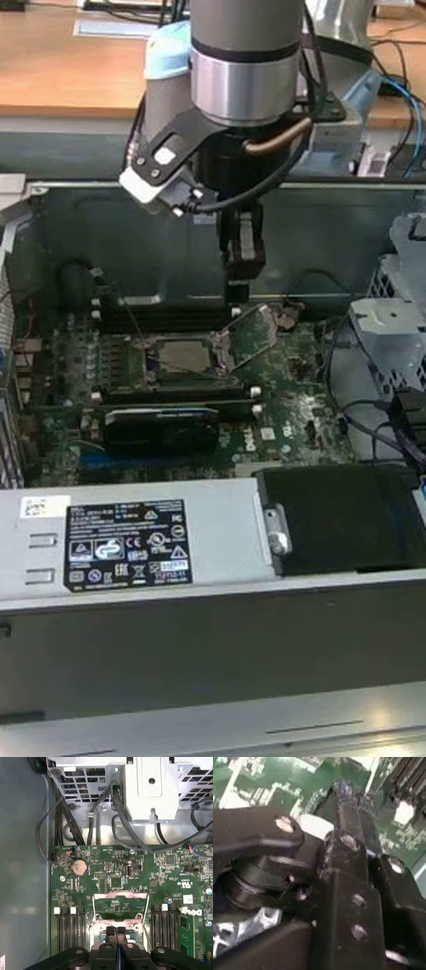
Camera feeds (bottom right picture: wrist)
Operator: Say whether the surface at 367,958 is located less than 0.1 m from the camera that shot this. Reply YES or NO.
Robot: YES
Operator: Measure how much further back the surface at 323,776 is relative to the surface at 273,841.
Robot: It's 0.121 m farther away.
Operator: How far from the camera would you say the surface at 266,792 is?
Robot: 0.235 m, roughly.
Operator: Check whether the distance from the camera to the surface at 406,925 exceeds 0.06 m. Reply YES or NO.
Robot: YES
